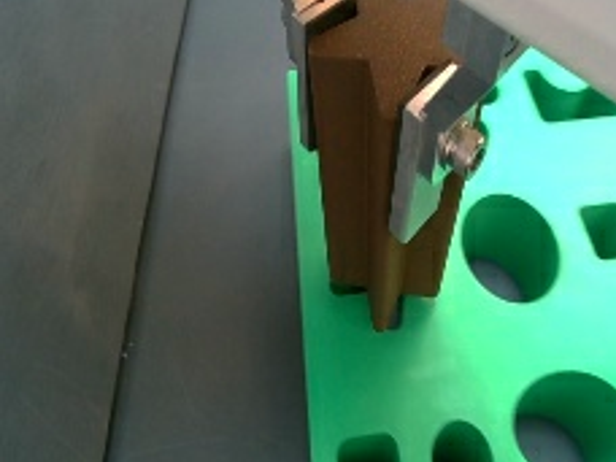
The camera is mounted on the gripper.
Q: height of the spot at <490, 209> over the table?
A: ~0.039 m
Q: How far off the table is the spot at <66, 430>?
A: ~0.023 m
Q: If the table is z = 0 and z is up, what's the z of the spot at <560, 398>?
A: ~0.025 m
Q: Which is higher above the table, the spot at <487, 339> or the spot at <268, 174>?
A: The spot at <487, 339>
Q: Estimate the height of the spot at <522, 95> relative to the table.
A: ~0.048 m
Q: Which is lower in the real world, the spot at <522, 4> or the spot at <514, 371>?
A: The spot at <514, 371>
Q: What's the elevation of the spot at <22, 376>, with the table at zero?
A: ~0.042 m
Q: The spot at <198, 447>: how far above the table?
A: ~0.000 m
